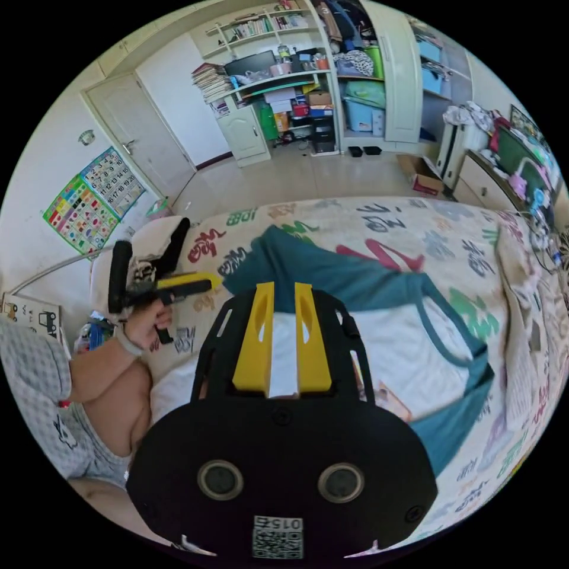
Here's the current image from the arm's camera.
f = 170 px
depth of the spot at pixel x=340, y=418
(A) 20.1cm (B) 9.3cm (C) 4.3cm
C
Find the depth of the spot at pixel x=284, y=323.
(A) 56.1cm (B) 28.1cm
B
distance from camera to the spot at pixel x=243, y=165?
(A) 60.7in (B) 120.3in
A
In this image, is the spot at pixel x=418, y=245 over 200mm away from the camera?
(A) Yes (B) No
A
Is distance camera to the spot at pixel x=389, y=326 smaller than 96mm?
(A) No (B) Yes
A
